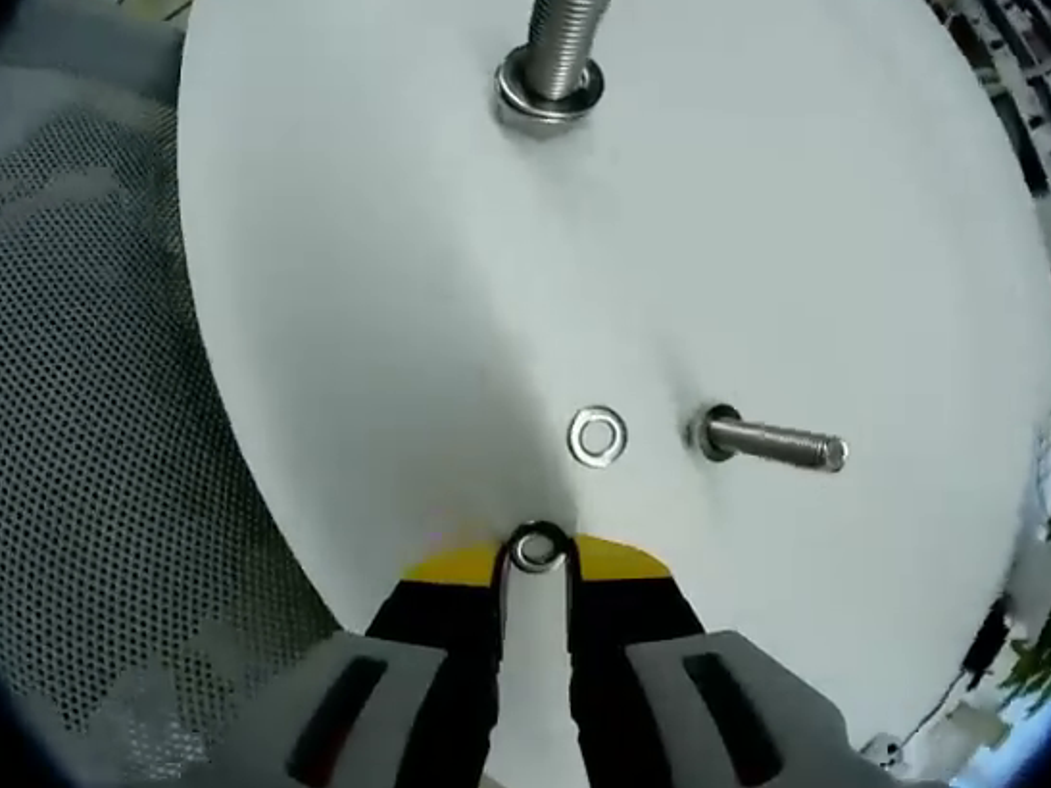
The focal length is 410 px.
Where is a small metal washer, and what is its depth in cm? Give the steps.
Position in the image: (592, 416)
Edge pixels: (574, 457), (617, 413)
Size in the image = sqrt((617 - 574)^2 + (457 - 413)^2) = 62 px
True size: about 2.0 cm
Distance = focal length * true size / size in the image = 410 * 2.0 / 62 = 13.2 cm
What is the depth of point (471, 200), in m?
0.127
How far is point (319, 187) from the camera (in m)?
0.123
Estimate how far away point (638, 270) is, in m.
0.131
